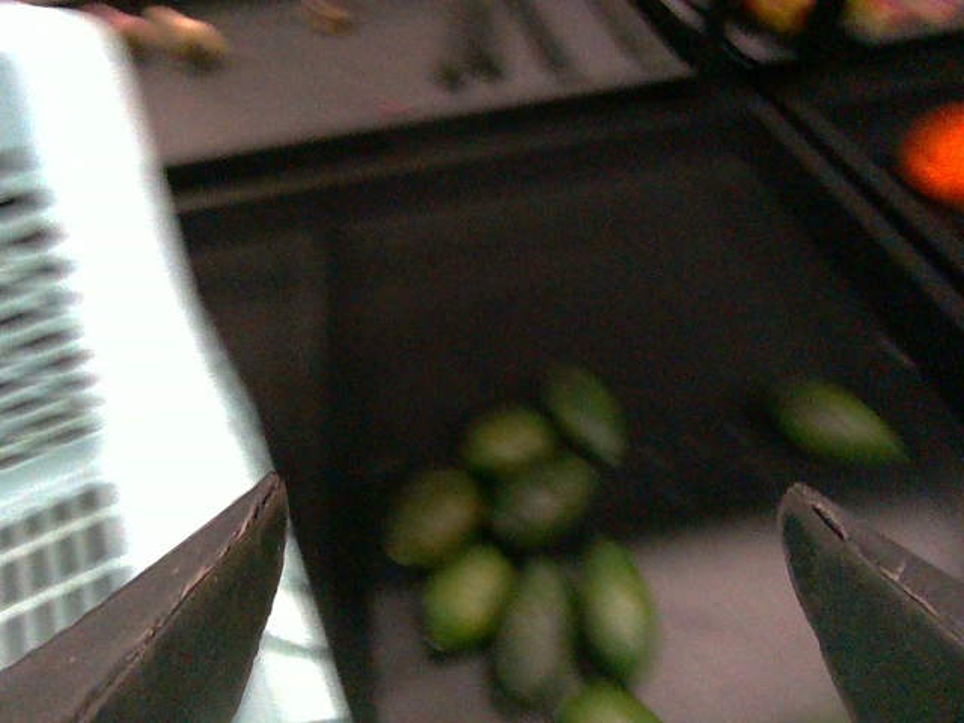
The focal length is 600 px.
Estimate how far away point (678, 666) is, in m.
0.429
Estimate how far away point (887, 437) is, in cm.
49.1
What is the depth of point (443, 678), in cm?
43.9
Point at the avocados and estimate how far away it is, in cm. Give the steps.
Position in the image: (520, 514)
Endpoints: (493, 532), (594, 470)
Apparent span = √((594 - 493)² + (532 - 470)²) = 119 px
Actual span ≈ 9.9 cm
Distance from the camera = focal length · actual span / apparent span = 600 · 9.9 / 119 = 49.9 cm
